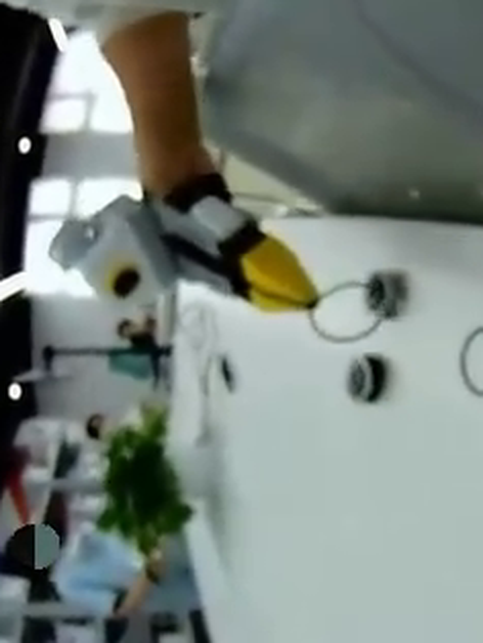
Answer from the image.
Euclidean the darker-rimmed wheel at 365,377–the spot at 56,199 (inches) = 215.4
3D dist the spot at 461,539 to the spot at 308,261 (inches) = 15.5
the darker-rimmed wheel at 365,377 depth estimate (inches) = 14.1
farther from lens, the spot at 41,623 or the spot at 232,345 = spot at 41,623
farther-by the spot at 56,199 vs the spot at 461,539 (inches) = 187.0
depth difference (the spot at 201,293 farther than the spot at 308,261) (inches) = 33.8
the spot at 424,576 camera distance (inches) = 10.3
